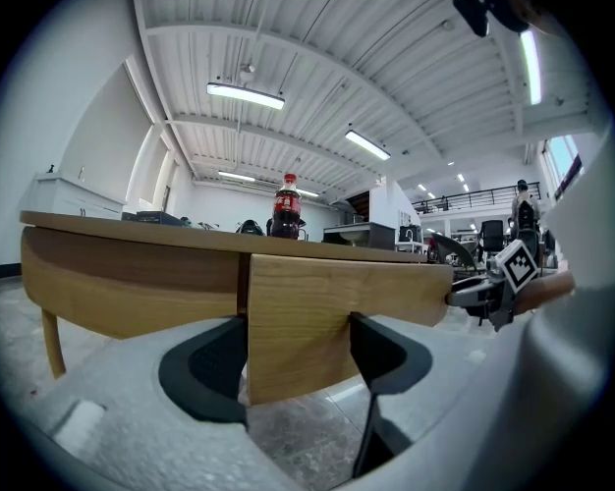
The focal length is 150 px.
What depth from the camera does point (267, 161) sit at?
13.210ft

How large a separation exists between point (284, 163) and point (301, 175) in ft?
2.826

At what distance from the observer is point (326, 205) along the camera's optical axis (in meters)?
6.378

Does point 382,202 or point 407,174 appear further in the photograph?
point 382,202

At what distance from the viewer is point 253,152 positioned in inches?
139.85

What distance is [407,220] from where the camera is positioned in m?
5.369

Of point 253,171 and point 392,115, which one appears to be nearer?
point 392,115

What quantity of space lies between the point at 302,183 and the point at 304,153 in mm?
1583

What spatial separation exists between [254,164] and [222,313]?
507.1cm

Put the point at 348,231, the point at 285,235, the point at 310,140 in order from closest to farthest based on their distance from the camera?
the point at 285,235
the point at 348,231
the point at 310,140

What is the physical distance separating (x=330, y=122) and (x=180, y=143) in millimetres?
3560

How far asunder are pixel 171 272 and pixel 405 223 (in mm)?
6624

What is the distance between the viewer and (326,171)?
14.573 feet

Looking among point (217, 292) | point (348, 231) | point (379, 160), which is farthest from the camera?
point (379, 160)

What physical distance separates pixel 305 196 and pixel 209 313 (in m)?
6.034

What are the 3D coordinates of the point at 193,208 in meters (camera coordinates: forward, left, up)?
(4.408, 4.077, 1.309)

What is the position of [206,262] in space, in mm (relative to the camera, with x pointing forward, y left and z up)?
(122, 94, -17)

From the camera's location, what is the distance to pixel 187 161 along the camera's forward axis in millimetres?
3484

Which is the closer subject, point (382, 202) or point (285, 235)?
point (285, 235)

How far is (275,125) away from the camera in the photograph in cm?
253.8

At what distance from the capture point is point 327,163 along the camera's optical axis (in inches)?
156.07

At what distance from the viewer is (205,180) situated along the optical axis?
4664 millimetres

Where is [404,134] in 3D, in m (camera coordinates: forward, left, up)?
(2.302, -2.002, 2.273)
